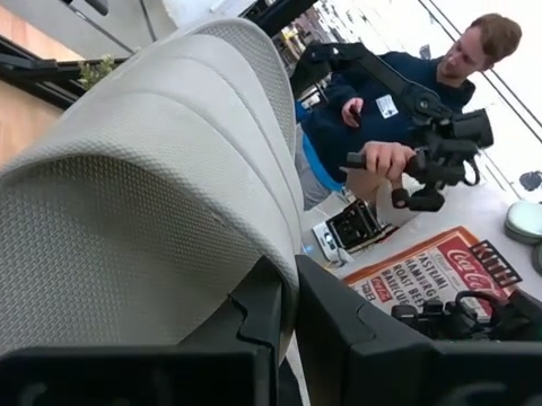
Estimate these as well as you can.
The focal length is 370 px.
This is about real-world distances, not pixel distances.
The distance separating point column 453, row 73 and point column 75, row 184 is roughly 67.6 in.
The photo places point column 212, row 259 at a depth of 5.7 in.
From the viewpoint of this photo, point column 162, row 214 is 5.2 in away.
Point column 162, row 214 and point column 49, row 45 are 28.7 in apart.
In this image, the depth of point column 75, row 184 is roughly 4.2 in.
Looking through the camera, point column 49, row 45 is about 26.4 in away.
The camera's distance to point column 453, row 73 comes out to 60.4 in.
